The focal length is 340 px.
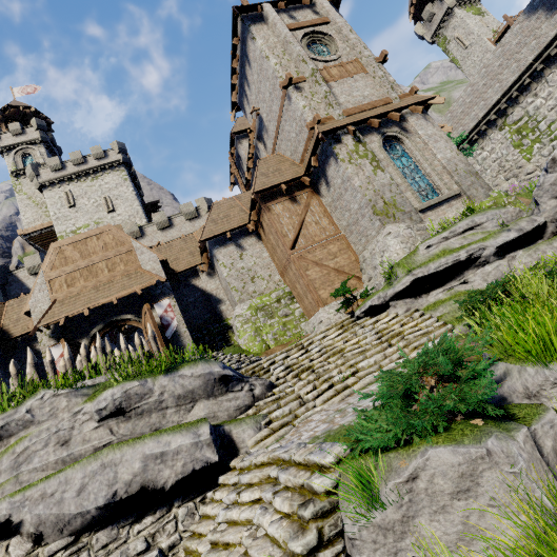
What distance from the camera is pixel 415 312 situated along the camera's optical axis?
1201cm

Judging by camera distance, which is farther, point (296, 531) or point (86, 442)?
point (86, 442)

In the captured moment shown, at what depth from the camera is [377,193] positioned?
14.3 m

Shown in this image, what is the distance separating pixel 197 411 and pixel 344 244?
1062 centimetres

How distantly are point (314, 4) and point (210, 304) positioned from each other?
1857 centimetres

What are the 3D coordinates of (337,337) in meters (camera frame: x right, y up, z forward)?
(2.14, -2.10, 12.43)

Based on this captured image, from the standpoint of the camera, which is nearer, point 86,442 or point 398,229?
point 86,442

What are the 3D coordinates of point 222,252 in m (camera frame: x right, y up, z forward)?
(-3.15, 1.54, 18.90)

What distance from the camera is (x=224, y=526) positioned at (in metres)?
6.69

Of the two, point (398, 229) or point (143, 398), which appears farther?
point (398, 229)

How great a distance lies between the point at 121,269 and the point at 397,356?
14.4 m

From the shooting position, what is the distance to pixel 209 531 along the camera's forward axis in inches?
286

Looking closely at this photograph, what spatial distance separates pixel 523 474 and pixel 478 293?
6.96 metres

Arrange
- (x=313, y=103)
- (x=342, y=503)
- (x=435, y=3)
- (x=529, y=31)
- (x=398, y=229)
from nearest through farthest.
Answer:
1. (x=342, y=503)
2. (x=398, y=229)
3. (x=313, y=103)
4. (x=529, y=31)
5. (x=435, y=3)

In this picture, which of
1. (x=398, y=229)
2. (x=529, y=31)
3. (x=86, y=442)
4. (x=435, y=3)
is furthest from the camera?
(x=435, y=3)

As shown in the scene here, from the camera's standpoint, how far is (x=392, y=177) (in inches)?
583

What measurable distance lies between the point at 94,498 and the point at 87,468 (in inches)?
23.6

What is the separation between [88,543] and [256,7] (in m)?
22.6

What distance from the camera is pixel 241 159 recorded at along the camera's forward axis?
87.9 ft

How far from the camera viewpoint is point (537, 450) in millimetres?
3656

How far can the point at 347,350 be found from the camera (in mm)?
11341

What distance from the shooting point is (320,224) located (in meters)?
16.9

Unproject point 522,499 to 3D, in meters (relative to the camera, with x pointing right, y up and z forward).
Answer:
(2.14, -1.93, 3.11)
